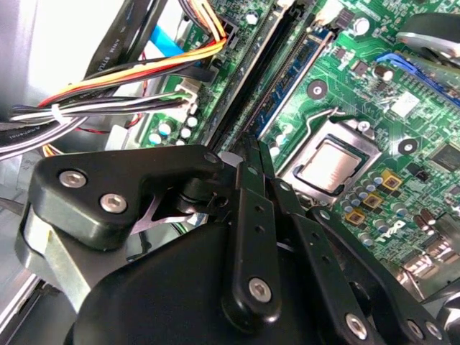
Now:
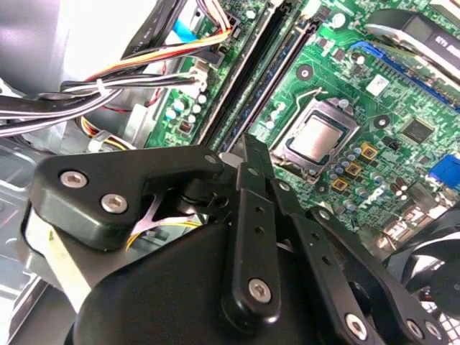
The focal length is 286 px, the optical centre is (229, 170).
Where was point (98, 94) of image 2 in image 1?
[57, 122]
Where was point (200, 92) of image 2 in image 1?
[189, 114]
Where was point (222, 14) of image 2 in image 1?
[214, 20]
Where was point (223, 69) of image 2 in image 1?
[217, 85]
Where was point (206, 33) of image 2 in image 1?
[197, 42]
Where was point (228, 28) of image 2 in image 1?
[222, 37]
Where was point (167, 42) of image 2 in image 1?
[144, 56]
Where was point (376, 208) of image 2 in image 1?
[396, 242]
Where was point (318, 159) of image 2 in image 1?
[330, 189]
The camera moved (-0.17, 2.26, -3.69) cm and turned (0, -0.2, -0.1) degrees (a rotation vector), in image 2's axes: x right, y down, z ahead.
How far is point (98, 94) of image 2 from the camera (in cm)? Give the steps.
In image 1: (57, 122)
Lens distortion: small
Corrected for the turn = (57, 122) rotated by (0, 0.2, 0.1) degrees = (58, 122)
Shift in x = 58 - 98 = -40 px
Pixels from centre = 58 - 229 = -171 px
Depth = (focal length × move right - pixels from centre × move ahead) / shift = (286 × (-0.17) - (-171) × (-3.69)) / (-40) = (-48.62 - 630.99) / (-40) = -679.61 / (-40) = 17.0 cm
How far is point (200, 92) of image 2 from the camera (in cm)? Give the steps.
In image 1: (189, 114)
Lens distortion: small
Corrected for the turn = (189, 114) rotated by (0, 0.2, 0.1) degrees = (190, 114)
Shift in y = 114 - 92 = 22 px
Pixels from centre = 114 - 170 = -56 px
Depth = (focal length × move down - pixels from centre × move ahead) / shift = (286 × 2.26 - (-56) × (-3.69)) / 22 = (646.36 - 206.64) / 22 = 439.72 / 22 = 20.0 cm
